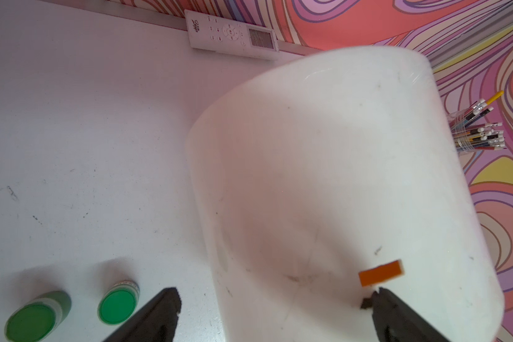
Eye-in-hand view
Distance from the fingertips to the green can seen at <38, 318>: 24 cm.
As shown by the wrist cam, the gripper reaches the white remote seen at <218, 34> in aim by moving up.
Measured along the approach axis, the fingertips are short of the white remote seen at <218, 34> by 32 cm.
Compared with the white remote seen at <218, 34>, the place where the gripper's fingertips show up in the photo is lower.
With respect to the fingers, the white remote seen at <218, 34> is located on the left.
